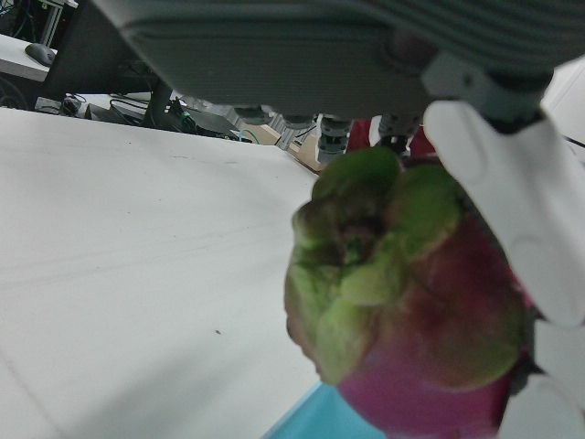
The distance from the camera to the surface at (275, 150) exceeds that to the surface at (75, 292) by one hundred one centimetres.
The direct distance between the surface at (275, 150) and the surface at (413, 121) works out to one hundred thirty-two centimetres.
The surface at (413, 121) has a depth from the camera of fourteen centimetres.
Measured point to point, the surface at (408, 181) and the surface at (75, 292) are forty-two centimetres apart.
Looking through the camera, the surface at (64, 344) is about thirty-eight centimetres away.
